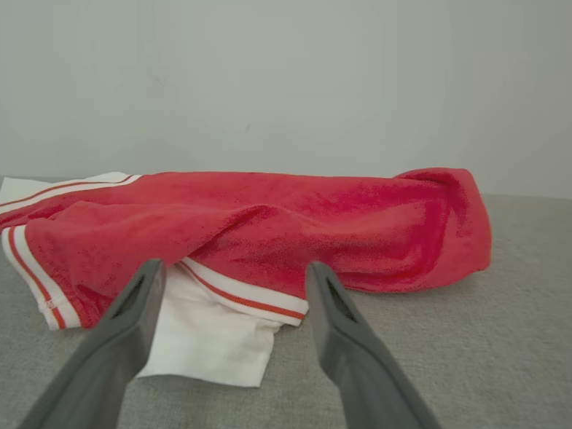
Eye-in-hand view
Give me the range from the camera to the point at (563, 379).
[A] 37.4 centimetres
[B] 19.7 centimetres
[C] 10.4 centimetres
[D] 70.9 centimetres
[B]
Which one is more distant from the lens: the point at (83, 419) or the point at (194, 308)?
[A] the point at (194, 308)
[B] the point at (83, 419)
[A]
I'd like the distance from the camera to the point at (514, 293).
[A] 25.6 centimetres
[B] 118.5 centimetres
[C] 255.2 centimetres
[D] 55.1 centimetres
[A]
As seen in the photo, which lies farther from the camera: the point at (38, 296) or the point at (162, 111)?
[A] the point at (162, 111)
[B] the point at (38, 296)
[A]
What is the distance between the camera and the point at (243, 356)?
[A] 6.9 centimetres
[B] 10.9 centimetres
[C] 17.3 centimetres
[C]
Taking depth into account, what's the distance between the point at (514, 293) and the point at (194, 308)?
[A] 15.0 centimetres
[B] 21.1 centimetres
[B]
